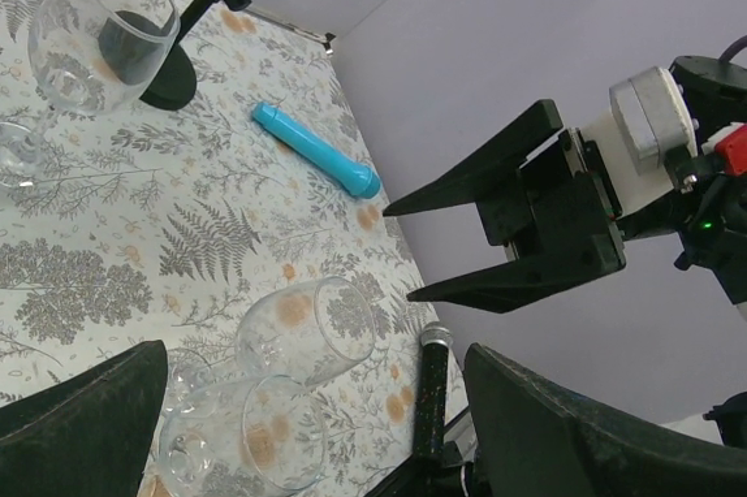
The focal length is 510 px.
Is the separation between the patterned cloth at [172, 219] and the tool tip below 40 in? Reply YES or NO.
YES.
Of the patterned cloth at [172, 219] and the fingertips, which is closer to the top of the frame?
The patterned cloth at [172, 219].
